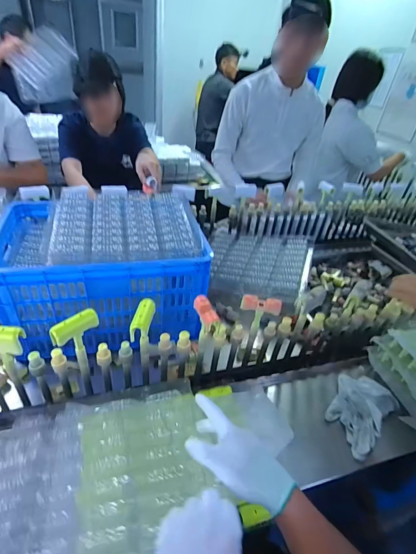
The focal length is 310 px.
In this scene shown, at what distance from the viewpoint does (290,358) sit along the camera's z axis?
784mm

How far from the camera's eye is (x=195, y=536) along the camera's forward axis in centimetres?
31.5

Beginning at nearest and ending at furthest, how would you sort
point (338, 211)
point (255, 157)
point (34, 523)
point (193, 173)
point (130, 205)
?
point (34, 523) < point (130, 205) < point (338, 211) < point (255, 157) < point (193, 173)

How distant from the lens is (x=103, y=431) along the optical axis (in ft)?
1.744

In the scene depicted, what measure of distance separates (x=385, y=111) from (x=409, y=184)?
30.29 inches

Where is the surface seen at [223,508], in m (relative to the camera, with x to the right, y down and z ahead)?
(0.018, 0.279, 0.357)

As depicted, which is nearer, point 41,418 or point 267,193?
point 41,418

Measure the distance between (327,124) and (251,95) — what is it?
524 mm

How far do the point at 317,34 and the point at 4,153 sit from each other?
1.259 metres

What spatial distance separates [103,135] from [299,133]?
0.892 m

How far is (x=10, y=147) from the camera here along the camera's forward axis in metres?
1.239

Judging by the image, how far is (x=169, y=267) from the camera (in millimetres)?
707

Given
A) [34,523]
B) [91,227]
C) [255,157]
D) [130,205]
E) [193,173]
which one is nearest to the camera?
[34,523]

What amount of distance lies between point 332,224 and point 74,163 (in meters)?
1.150

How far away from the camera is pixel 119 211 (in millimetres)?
817

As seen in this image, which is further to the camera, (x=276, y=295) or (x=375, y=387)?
(x=276, y=295)

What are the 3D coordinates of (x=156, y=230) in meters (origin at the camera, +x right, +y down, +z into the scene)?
(-0.127, -0.112, 0.773)

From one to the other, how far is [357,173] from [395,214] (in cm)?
31.9

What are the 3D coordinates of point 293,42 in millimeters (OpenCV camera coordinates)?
(317, -873, 1254)

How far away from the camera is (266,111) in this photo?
1.399 metres

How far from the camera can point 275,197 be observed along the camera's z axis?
1249mm

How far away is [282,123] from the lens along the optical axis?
4.661 ft

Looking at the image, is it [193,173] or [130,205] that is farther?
[193,173]
